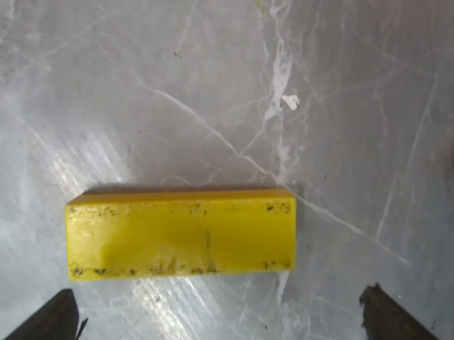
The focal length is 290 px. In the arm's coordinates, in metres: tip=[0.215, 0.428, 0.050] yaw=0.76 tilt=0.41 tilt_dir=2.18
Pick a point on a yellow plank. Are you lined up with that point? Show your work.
Yellow plank: at (180, 235)
Going straight down, the gripper lands at: (220, 274)
Error right in the picture ≈ -0.016 m
Error up in the picture ≈ 0.015 m
Picture right, in the arm's axes = (cos(yaw), sin(yaw)) = (cos(0.76), sin(0.76)) = (0.725, 0.689)
Picture up, in the arm's axes = (-sin(yaw), cos(yaw)) = (-0.689, 0.725)
Move = error right × picture right + error up × picture up = -0.016 × (0.725, 0.689) + 0.015 × (-0.689, 0.725) = (-0.022, 0.000) m
Goal = tip + move = (0.215, 0.428) + (-0.022, 0.000) = (0.193, 0.428) m
Length of the move = √((-0.022)² + 0.000²) = 0.022 m
Lined up (within 0.02 m)? 0.022 ≥ 0.02, so no
